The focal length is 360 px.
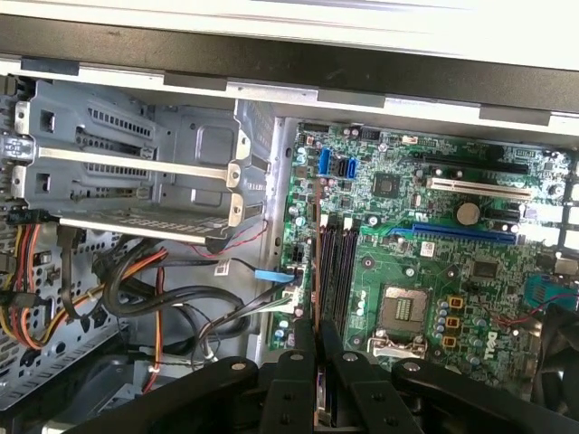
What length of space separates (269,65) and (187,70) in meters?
0.039

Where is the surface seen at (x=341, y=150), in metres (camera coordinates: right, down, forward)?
(0.046, -0.063, 0.323)

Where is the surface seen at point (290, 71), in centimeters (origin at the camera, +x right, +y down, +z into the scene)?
(0.0, -7.0, 16.7)

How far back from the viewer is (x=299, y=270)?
12.71 inches

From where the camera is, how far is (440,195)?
32.0 centimetres

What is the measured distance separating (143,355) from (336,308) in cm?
17.5

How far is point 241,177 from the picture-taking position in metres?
0.189

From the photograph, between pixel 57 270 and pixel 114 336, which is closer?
pixel 57 270

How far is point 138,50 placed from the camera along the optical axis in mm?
170

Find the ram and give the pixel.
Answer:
(316, 289)

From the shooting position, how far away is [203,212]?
34.7 cm

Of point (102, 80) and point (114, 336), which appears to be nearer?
point (102, 80)

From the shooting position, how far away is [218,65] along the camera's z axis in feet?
0.553

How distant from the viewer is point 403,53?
0.162 metres

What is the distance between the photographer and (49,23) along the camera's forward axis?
171mm

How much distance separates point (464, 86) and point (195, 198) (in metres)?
0.259

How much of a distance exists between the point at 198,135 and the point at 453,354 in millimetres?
319

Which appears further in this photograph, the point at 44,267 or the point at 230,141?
the point at 230,141
